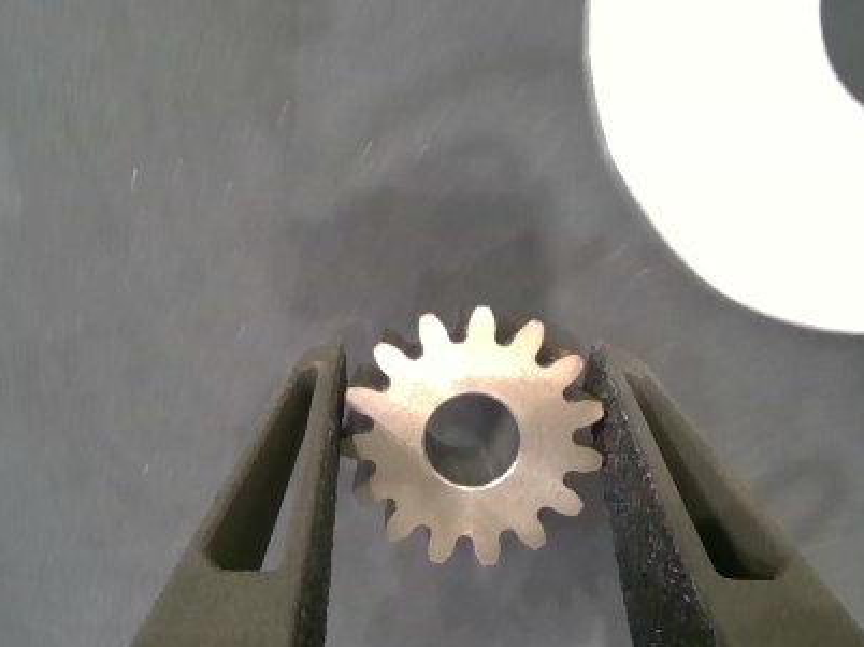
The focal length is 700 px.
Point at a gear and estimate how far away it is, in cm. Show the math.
Location: (465, 486)
Endpoints: (473, 312), (473, 547)
Size in pixels = 547 - 312 = 235 px
Actual size ≈ 3.7 cm
Depth = focal length · actual size / size in pixels = 700 · 3.7 / 235 = 11.0 cm
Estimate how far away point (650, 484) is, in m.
0.091
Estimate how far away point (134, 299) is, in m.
0.164
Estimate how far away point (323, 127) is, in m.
0.156
